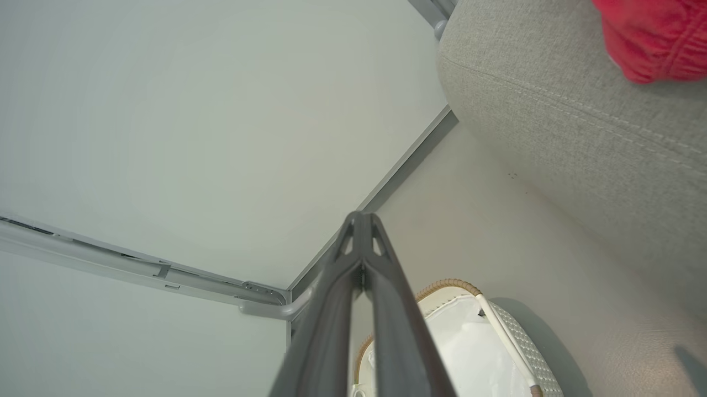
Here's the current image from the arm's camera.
**Question:** Judging by depth only, is the point at (603, 299) nearer to the viewer than the point at (83, 102)?
[A] Yes
[B] No
**Answer:** [A]

**Question:** Judging by depth only, is the point at (490, 19) nearer to the viewer than the point at (634, 314)?
[A] No
[B] Yes
**Answer:** [B]

**Question:** Judging by depth only, is the point at (501, 300) nearer to the viewer than the point at (652, 318)?
[A] No
[B] Yes
**Answer:** [A]

**Question:** So how far away from us is the point at (450, 210) in this picture?
[A] 65 cm
[B] 93 cm
**Answer:** [A]

**Question:** Checking: how far is the point at (83, 102) from the point at (450, 210)?
[A] 184 cm
[B] 84 cm
**Answer:** [B]

